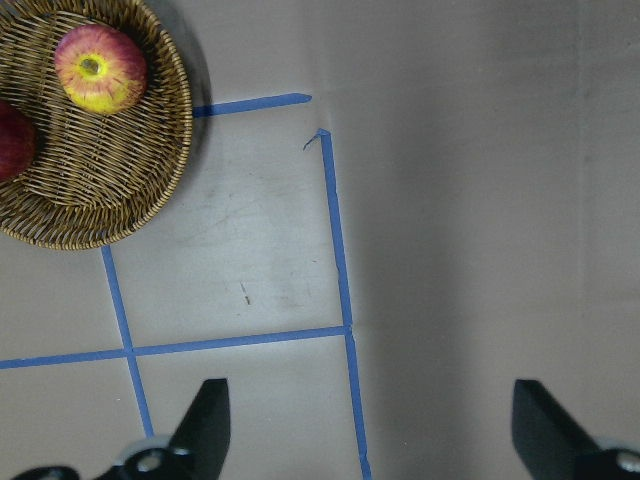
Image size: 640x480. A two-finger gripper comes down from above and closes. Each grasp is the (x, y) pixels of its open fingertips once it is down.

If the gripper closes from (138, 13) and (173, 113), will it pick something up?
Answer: No

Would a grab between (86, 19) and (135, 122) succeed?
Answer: Yes

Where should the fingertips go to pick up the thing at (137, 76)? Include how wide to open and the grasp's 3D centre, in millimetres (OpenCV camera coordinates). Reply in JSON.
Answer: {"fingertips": [[104, 125], [119, 17]], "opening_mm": 90, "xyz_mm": [-184, -142, 396]}

